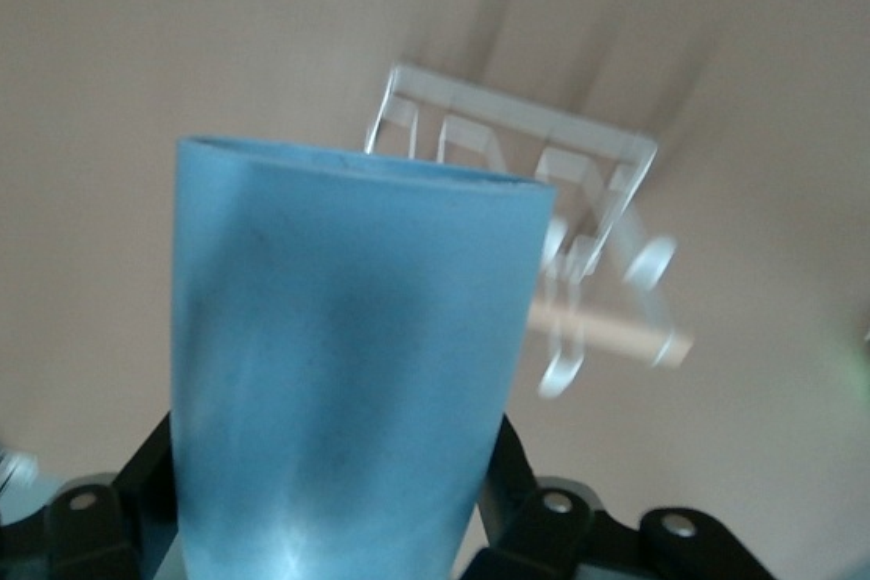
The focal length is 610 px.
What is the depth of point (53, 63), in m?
0.524
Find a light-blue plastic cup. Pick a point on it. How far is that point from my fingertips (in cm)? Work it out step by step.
Where the fingertips would meet: at (336, 457), depth: about 16.4 cm
Light-blue plastic cup: at (354, 288), depth: about 10.4 cm
Forward = object depth - fingertip depth = 10.4 - 16.4 = -6.0 cm
Right of the fingertips: about 0.7 cm
Down from the fingertips: about -5.2 cm
Total distance = sqrt(forward^2 + right^2 + down^2) = sqrt((-6.0)^2 + 0.7^2 + (-5.2)^2) = 8.0 cm
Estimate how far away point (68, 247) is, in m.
0.641
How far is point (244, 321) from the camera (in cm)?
10.8
